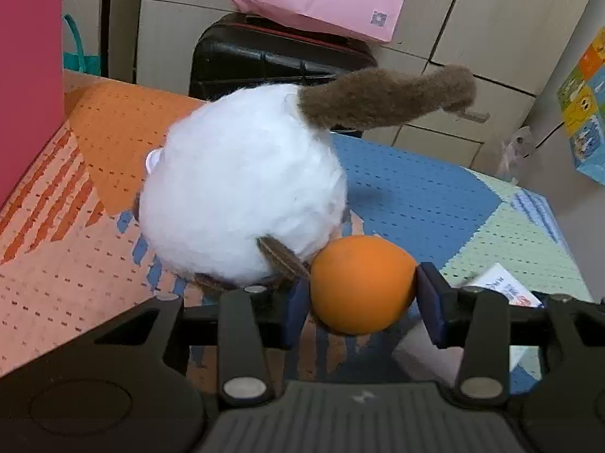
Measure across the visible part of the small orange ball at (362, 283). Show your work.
True size ≈ 3.8 cm
Endpoints: (358, 335), (366, 235)
Size in pixels = √((366 − 358)² + (335 − 235)²) = 100 px
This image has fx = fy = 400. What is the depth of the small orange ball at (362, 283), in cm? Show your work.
Depth = focal length × true size ÷ size in pixels = 400 × 3.8 ÷ 100 = 15.2 cm
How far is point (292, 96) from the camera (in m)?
0.130
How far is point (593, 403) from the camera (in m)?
0.049
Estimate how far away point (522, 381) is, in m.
0.167
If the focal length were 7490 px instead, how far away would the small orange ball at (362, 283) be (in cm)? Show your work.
Depth = focal length × true size ÷ size in pixels = 7490 × 3.8 ÷ 100 = 284.6 cm
